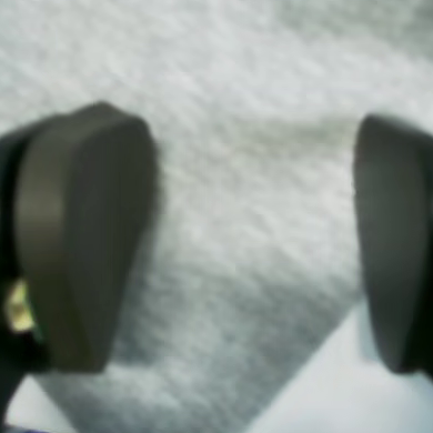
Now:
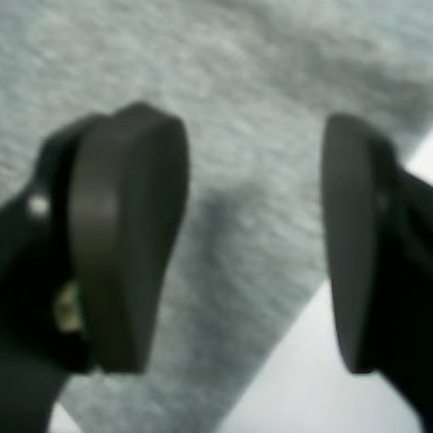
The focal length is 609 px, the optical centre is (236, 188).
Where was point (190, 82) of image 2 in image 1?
[248, 2]
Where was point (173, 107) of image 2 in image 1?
[224, 33]
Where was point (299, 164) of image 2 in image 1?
hidden
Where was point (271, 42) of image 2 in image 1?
out of view
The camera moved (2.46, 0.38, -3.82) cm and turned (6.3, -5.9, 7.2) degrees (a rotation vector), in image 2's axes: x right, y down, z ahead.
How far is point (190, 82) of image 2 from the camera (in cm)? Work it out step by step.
In image 1: (248, 2)
Lens distortion: small
Without the rotation = (248, 2) rotated by (-6.3, 5.9, -7.2) degrees = (291, 68)
Disparity in x = 291 − 190 = 101 px
Pixels from centre = 291 − 236 = 55 px
Depth = (focal length × move right − pixels from centre × move ahead) / disparity = (609 × 2.46 − 55 × (-3.82)) / 101 = (1498.14 − (-210.1)) / 101 = 1708.24 / 101 = 16.9 cm
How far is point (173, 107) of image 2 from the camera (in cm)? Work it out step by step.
In image 1: (224, 33)
Lens distortion: small
Without the rotation = (224, 33) rotated by (-6.3, 5.9, -7.2) degrees = (271, 101)
Disparity in x = 271 − 173 = 98 px
Pixels from centre = 271 − 236 = 35 px
Depth = (focal length × move right − pixels from centre × move ahead) / disparity = (609 × 2.46 − 35 × (-3.82)) / 98 = (1498.14 − (-133.7)) / 98 = 1631.84 / 98 = 16.7 cm
